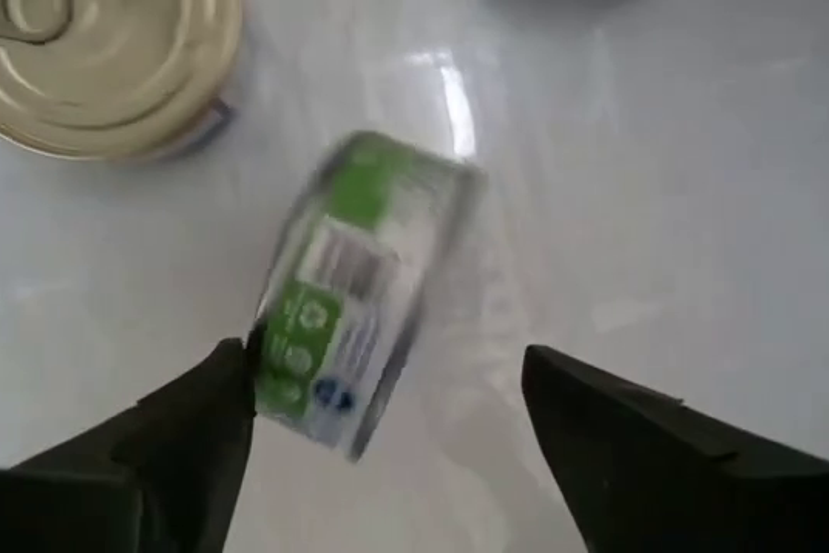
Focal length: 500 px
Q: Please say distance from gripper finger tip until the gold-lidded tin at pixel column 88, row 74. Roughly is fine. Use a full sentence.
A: The Euclidean distance from the gripper fingertips to the gold-lidded tin at pixel column 88, row 74 is 11 centimeters.
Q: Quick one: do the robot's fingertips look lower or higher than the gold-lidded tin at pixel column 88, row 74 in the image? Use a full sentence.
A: In the image, the robot's fingertips appear lower than the gold-lidded tin at pixel column 88, row 74.
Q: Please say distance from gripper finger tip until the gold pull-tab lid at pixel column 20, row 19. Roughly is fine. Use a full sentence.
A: The Euclidean distance from the gripper fingertips to the gold pull-tab lid at pixel column 20, row 19 is 13 centimeters.
